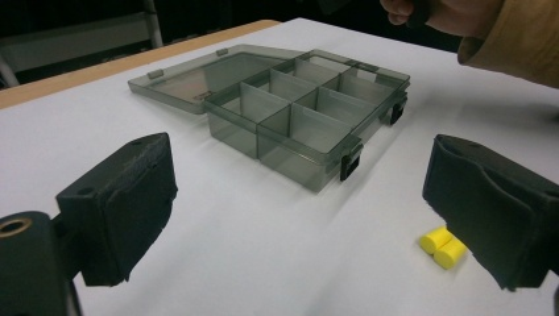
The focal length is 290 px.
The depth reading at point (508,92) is 0.403 meters.
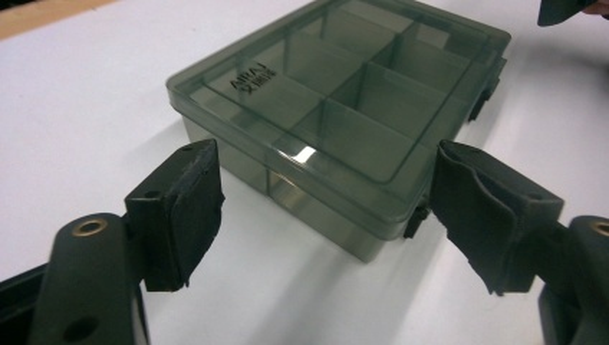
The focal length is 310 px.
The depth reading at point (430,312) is 0.138 meters.
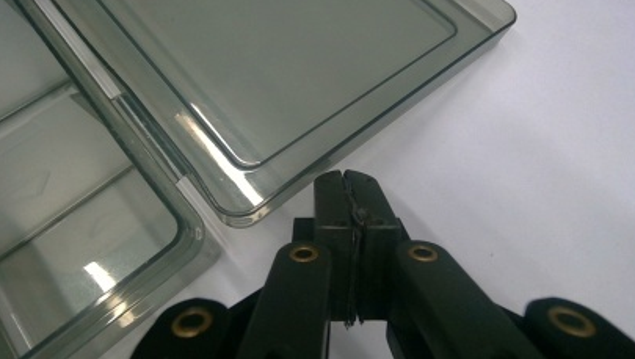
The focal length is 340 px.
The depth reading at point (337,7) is 0.144 meters.
